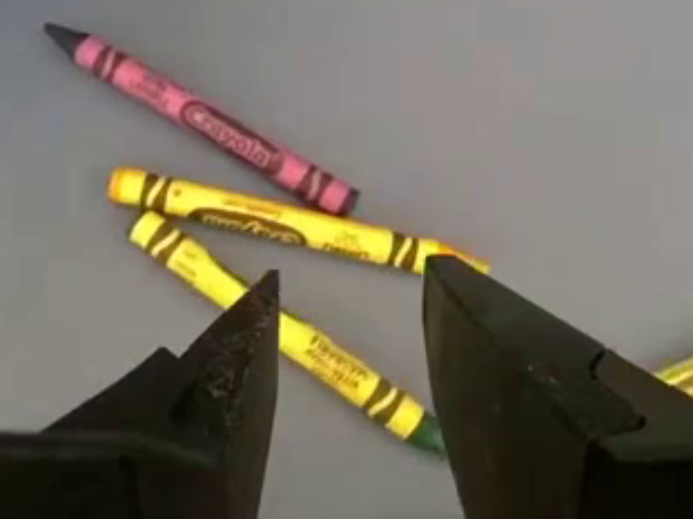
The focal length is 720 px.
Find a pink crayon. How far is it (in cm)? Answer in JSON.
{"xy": [114, 67], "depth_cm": 18.3}
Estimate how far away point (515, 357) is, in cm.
7.2
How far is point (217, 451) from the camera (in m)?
0.057
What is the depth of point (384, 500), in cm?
15.6
